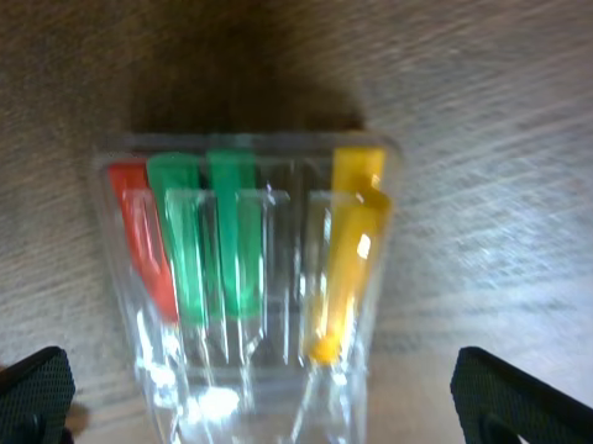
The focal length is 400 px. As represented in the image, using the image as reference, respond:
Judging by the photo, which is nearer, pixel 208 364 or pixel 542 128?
pixel 542 128

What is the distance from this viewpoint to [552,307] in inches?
5.56

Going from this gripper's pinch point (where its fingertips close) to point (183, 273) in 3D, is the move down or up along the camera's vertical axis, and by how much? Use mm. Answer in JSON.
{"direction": "up", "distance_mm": 19}

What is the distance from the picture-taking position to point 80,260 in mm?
123

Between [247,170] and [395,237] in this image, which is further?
[395,237]

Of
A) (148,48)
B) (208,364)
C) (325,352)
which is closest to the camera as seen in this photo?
(148,48)

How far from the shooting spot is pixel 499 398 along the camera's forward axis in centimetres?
8.1

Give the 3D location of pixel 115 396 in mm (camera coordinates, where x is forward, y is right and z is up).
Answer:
(154, -72, -70)

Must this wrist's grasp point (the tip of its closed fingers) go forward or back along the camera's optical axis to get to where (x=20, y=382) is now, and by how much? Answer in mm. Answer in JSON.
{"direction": "back", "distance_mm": 24}

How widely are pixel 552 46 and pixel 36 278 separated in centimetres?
16.1

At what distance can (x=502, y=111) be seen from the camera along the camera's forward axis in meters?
0.108

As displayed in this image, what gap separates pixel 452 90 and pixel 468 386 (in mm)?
71

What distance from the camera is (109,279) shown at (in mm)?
127

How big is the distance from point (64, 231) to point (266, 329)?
7.4cm

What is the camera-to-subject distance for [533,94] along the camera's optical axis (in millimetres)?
107

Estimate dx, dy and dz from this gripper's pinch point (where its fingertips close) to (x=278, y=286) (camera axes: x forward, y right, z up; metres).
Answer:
(0.035, 0.004, 0.014)

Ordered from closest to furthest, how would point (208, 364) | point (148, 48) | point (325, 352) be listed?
point (148, 48) < point (325, 352) < point (208, 364)

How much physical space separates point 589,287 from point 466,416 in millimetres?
75

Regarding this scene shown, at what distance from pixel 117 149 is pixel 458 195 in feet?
0.318

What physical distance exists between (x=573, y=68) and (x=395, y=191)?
2.00 inches

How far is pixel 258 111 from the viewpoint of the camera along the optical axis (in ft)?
0.341

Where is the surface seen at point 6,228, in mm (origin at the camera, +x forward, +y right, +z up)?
(116, -90, -2)

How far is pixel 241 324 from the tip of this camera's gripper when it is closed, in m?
0.044

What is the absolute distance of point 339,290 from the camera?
11.1 centimetres

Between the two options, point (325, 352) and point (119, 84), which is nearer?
point (119, 84)

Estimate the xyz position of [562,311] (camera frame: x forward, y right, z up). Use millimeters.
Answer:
(142, 88, -30)

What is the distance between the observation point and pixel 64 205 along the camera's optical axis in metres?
0.113
